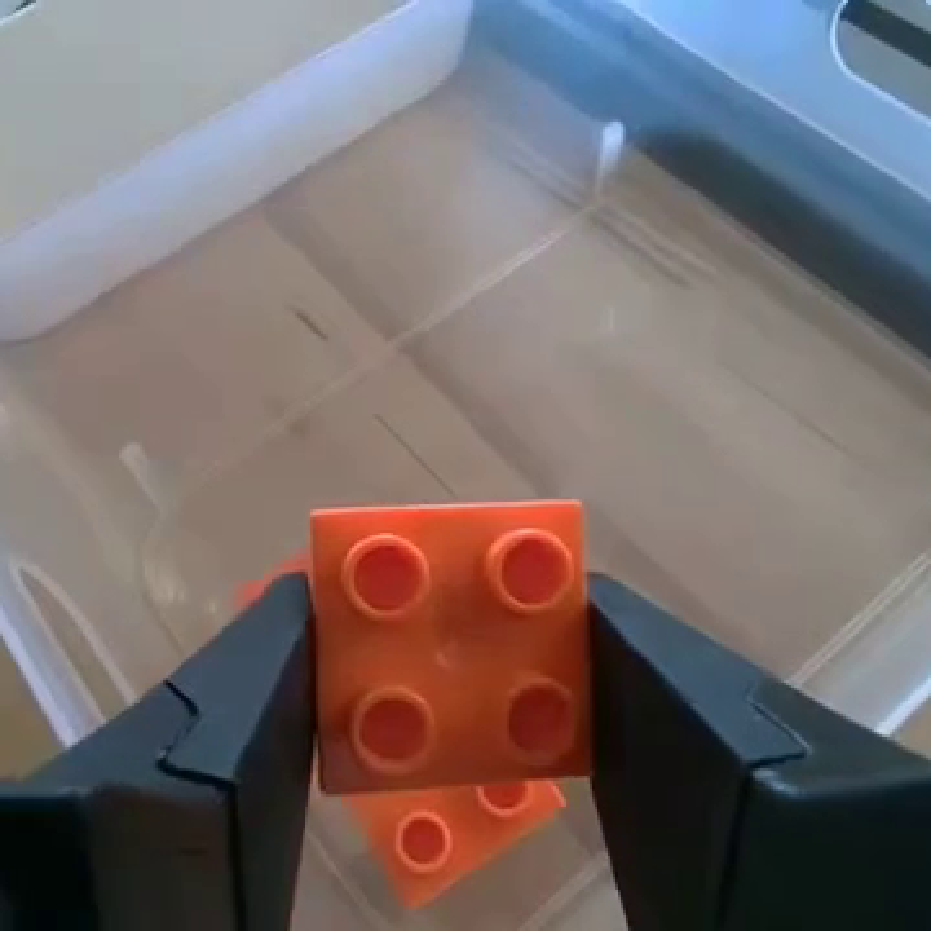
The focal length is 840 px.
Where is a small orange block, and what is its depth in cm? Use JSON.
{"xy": [446, 580], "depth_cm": 9.1}
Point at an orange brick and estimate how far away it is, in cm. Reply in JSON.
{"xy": [440, 828], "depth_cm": 13.9}
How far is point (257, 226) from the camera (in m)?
0.242
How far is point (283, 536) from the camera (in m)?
0.196
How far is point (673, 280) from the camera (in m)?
0.218
